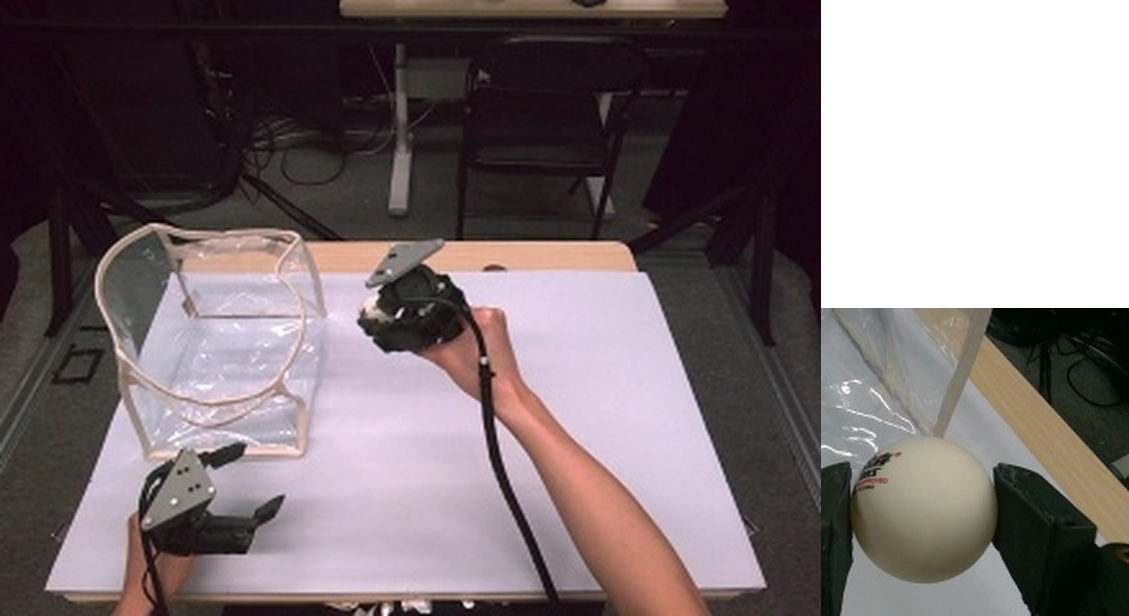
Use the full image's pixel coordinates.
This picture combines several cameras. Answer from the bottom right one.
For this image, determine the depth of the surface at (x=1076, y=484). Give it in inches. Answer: Around 16.6 inches
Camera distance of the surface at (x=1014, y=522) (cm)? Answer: Around 8.5 centimetres
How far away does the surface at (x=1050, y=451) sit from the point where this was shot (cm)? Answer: Around 43.4 centimetres
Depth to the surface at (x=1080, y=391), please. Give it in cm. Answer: Around 160.5 centimetres
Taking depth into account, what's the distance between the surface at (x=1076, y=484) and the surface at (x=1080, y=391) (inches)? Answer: Around 49.5 inches
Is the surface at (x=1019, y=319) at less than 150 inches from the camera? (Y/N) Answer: Y
